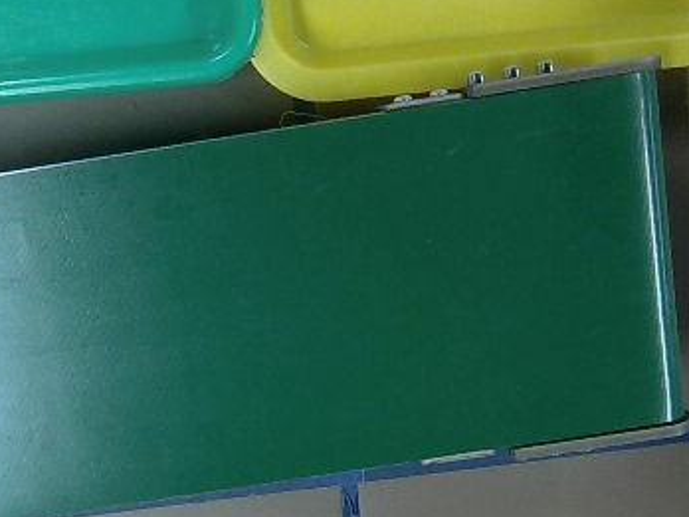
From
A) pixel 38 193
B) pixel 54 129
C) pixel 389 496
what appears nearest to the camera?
pixel 38 193

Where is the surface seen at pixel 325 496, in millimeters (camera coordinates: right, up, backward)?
(-10, -123, -473)

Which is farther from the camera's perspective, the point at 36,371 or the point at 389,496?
the point at 389,496

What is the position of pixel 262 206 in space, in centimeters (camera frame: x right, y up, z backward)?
(-3.4, 2.1, -38.0)

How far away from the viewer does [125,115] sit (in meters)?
0.440

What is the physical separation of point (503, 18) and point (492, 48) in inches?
1.03

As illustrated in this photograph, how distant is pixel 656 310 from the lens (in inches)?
15.55

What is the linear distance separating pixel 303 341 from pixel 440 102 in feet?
0.373

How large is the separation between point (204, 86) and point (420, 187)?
125mm

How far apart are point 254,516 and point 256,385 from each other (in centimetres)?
11.6

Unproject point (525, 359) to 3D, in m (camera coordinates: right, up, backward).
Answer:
(0.077, -0.043, -0.394)

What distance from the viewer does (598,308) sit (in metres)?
0.393

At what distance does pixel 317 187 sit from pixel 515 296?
0.095m

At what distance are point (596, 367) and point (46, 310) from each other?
23.4cm

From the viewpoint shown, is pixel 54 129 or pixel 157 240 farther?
pixel 54 129

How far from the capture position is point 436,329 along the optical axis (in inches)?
15.39

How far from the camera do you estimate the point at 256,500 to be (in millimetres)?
471

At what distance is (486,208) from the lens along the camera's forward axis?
0.386m

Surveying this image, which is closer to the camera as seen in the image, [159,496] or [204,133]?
[159,496]

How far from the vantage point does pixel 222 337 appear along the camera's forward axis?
386 millimetres

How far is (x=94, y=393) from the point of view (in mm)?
386

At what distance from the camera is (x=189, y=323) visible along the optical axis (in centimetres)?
38.5

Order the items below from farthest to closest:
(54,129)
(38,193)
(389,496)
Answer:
(389,496), (54,129), (38,193)
